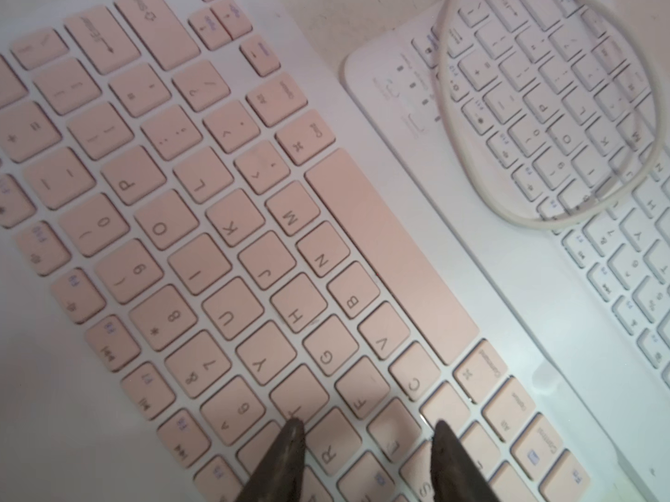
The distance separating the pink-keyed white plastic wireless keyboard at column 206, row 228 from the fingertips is 0.079 m.
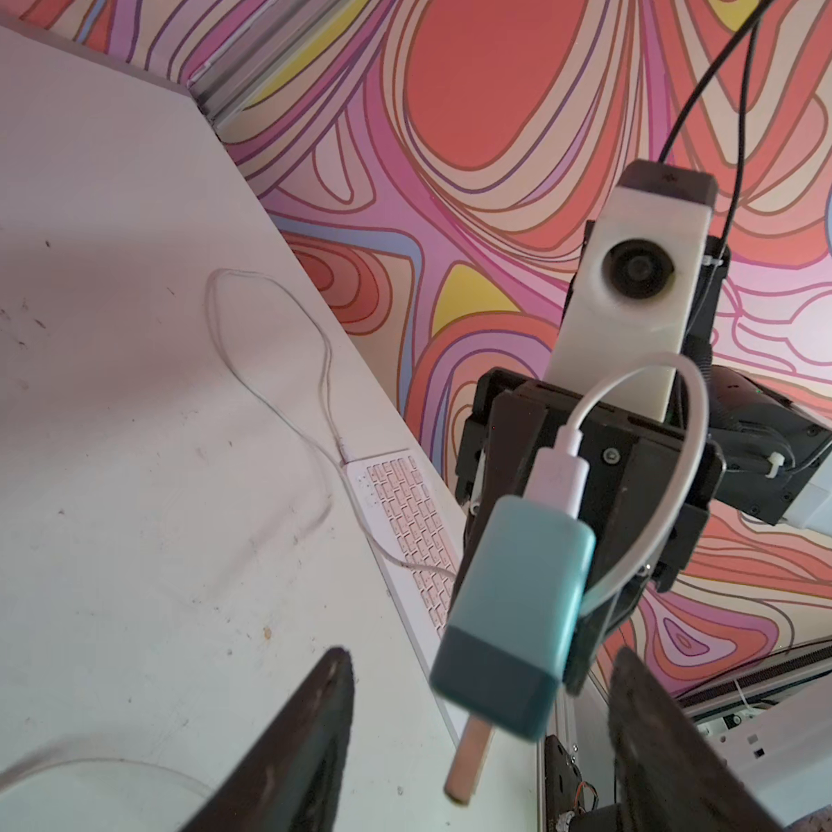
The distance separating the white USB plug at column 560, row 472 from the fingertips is 0.057 m.
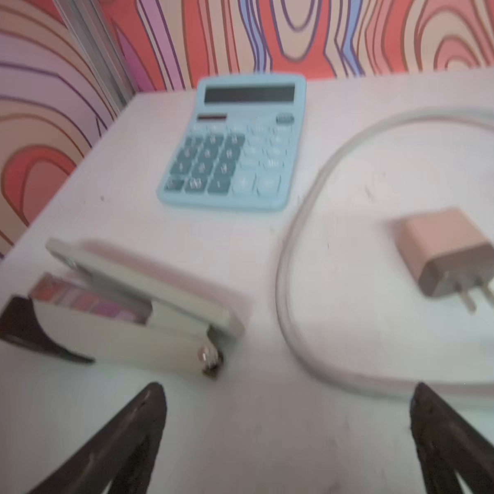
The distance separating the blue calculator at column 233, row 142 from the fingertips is 0.215 m.
